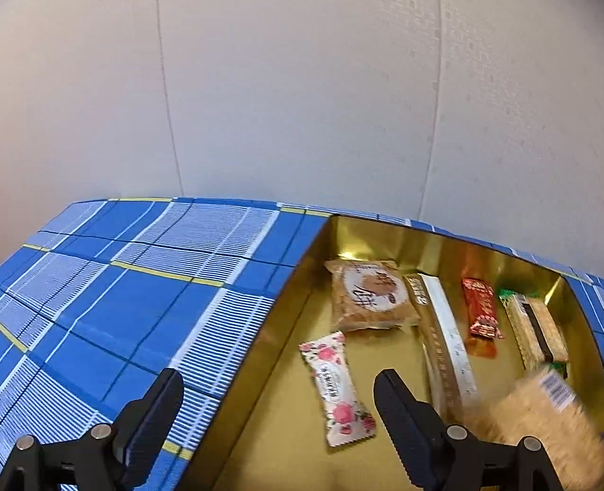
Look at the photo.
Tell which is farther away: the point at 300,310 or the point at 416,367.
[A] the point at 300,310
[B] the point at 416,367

[A]

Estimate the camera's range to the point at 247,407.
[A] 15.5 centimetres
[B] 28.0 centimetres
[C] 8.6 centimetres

[A]

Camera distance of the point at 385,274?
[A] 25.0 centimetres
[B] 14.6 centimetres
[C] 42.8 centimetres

[A]

